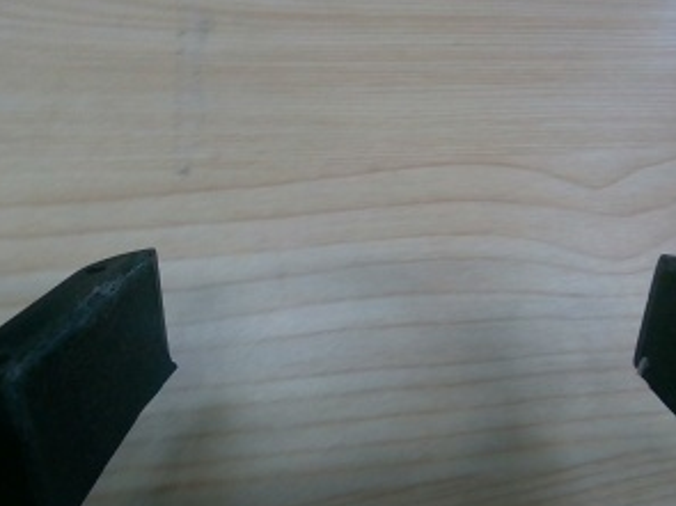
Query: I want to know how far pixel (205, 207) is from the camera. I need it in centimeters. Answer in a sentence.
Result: From the lens, pixel (205, 207) is about 13.9 centimeters away.
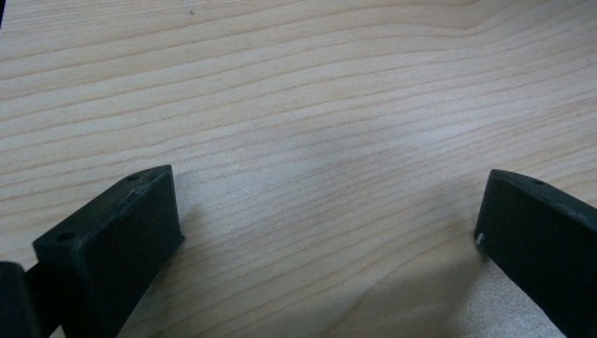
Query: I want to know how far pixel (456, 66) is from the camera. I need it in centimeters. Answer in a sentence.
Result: From the lens, pixel (456, 66) is about 12.7 centimeters away.
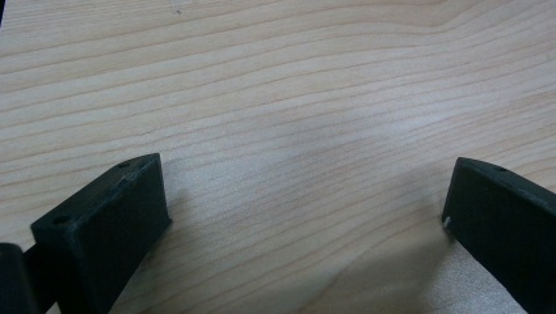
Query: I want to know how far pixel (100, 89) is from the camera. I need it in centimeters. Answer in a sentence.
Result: From the lens, pixel (100, 89) is about 11.8 centimeters away.
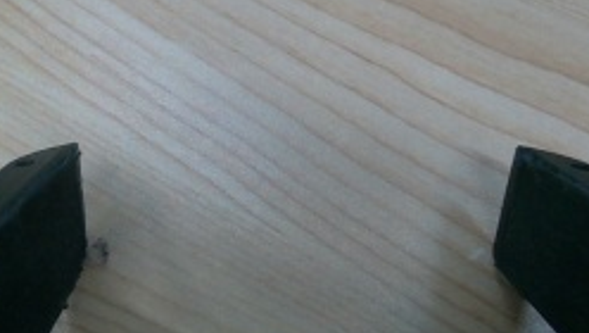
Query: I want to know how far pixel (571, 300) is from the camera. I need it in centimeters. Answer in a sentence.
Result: From the lens, pixel (571, 300) is about 7.7 centimeters away.
